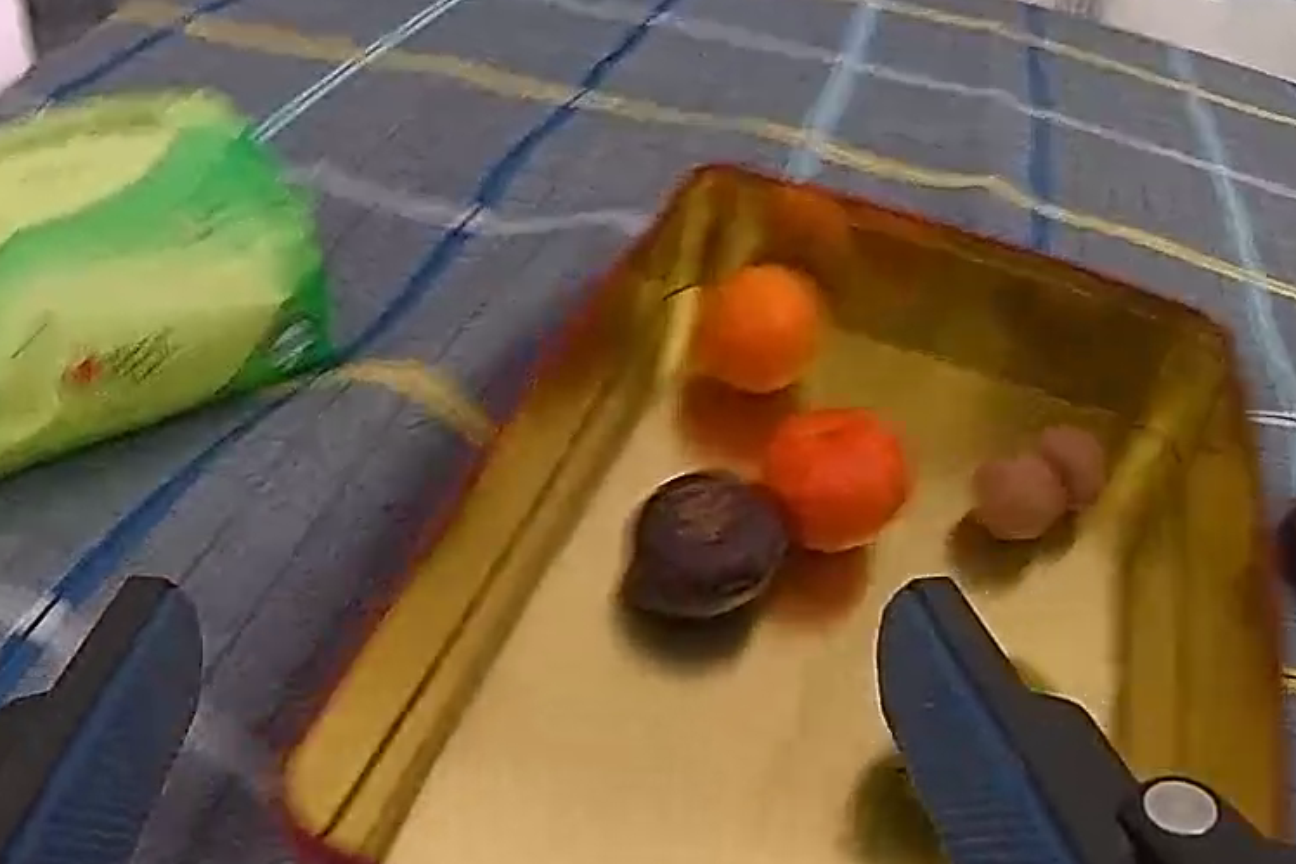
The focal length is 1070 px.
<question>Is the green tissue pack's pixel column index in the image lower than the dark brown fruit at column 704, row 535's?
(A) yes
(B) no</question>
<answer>(A)</answer>
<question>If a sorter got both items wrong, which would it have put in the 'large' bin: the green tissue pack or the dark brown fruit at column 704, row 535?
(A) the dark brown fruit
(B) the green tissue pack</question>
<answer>(A)</answer>
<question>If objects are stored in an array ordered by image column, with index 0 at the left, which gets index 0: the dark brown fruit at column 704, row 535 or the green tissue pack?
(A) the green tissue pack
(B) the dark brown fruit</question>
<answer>(A)</answer>
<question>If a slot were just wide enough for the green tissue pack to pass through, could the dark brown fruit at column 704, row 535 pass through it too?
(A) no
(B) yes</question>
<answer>(B)</answer>
